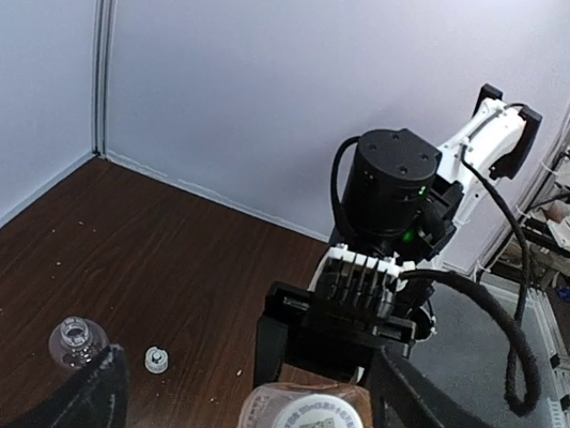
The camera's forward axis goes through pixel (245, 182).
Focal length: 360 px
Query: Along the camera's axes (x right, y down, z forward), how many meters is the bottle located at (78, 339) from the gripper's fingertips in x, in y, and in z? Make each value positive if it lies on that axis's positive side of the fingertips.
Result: (-0.167, 0.103, 0.215)
